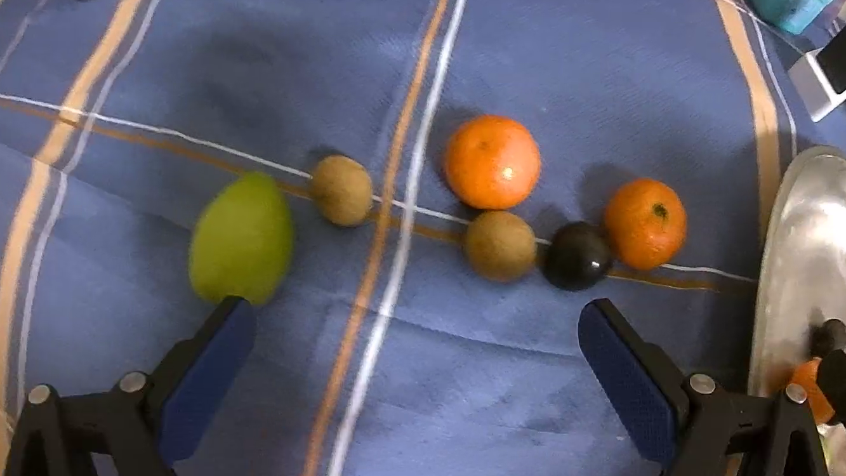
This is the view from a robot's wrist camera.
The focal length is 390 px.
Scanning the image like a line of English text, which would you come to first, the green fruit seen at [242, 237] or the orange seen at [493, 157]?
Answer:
the green fruit
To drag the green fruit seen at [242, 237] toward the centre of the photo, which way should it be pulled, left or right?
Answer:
right
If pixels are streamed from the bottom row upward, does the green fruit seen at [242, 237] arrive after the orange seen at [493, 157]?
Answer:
no
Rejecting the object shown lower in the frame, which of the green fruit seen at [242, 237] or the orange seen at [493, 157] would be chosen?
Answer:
the orange
